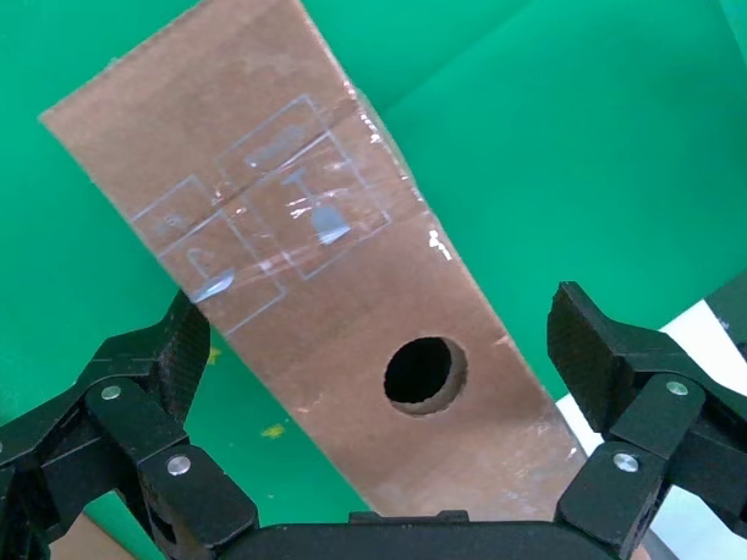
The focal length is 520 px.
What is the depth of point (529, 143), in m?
0.22
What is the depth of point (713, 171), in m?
0.24
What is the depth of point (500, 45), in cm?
20.5
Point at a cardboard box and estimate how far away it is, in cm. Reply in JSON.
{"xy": [221, 132], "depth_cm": 11.5}
